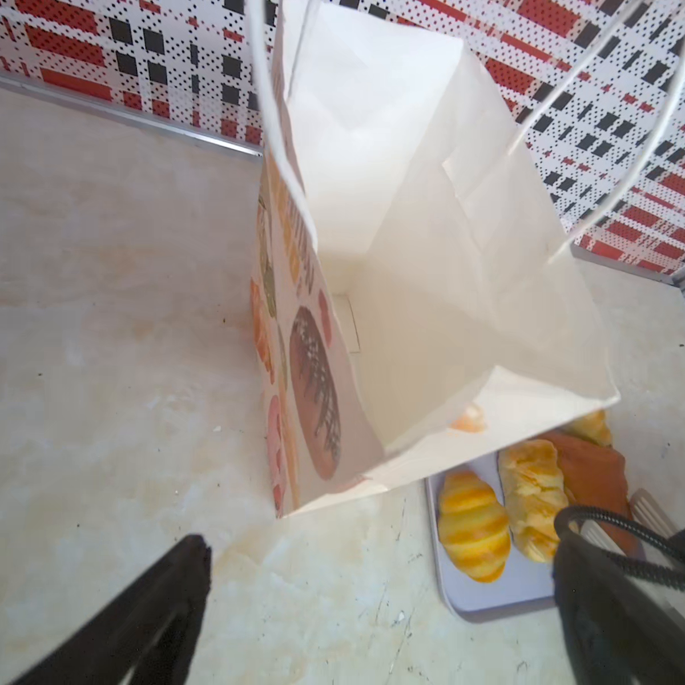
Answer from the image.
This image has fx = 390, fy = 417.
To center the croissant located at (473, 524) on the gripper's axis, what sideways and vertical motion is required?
Move 8.6 cm right and 20.8 cm down.
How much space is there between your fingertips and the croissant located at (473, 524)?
28.6 cm, roughly.
